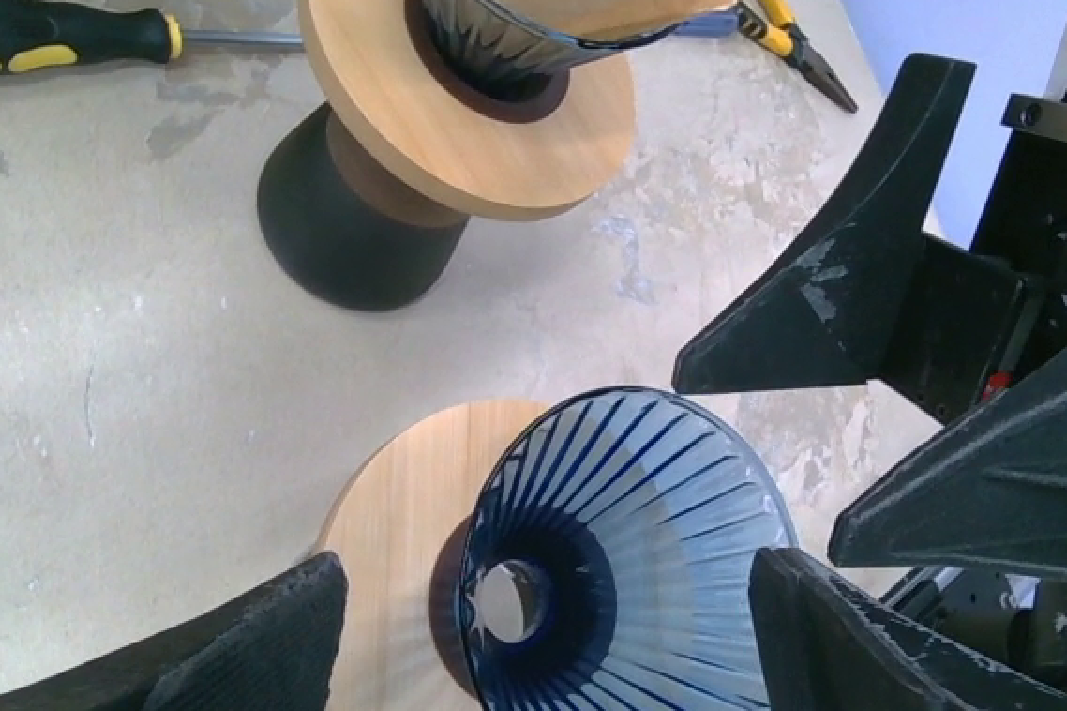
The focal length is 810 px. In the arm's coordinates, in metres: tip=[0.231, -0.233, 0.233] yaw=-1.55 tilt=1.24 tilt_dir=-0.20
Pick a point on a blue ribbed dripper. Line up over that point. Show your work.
Blue ribbed dripper: at (623, 601)
Going straight down, the gripper lands at: (411, 604)
Error right in the picture ~ 0.059 m
Error up in the picture ~ 0.004 m
Picture right, in the arm's axes = (cos(yaw), sin(yaw)) = (cos(-1.55), sin(-1.55)) = (0.021, -1.000)
Picture up, in the arm's axes = (-sin(yaw), cos(yaw)) = (1.000, 0.021)
Move = error right * picture right + error up * picture up = 0.059 * (0.021, -1.000) + 0.004 * (1.000, 0.021) = (0.005, -0.059) m
Target = tip + move = (0.231, -0.233) + (0.005, -0.059) = (0.236, -0.292) m
Length of the move = sqrt(0.005**2 + (-0.059)**2) = 0.059 m
Lined up before moving (within 0.02 m)? 0.059 >= 0.02, so no
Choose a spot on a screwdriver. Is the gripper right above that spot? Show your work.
Screwdriver: at (4, 29)
Going straight down, the gripper lands at: (411, 604)
Error right in the picture ~ -0.135 m
Error up in the picture ~ 0.209 m
Picture right, in the arm's axes = (cos(yaw), sin(yaw)) = (cos(-1.55), sin(-1.55)) = (0.021, -1.000)
Picture up, in the arm's axes = (-sin(yaw), cos(yaw)) = (1.000, 0.021)
Move = error right * picture right + error up * picture up = -0.135 * (0.021, -1.000) + 0.209 * (1.000, 0.021) = (0.206, 0.139) m
Target = tip + move = (0.231, -0.233) + (0.206, 0.139) = (0.437, -0.094) m
Length of the move = sqrt(0.206**2 + 0.139**2) = 0.249 m
Lined up (within 0.02 m)? 0.249 >= 0.02, so no
